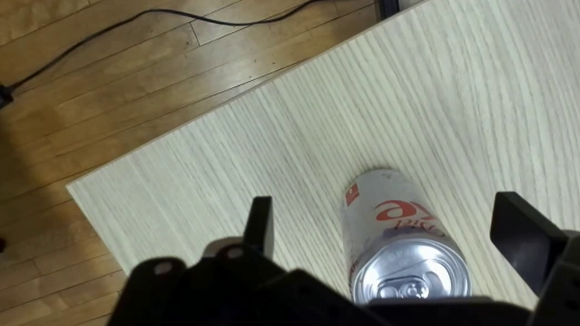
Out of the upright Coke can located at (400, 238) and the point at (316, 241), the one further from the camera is the point at (316, 241).
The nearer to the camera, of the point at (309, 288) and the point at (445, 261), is the point at (309, 288).
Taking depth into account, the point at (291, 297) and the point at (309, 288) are 5 mm apart.
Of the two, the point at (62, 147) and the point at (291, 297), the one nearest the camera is the point at (291, 297).
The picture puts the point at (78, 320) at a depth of 1209 mm.
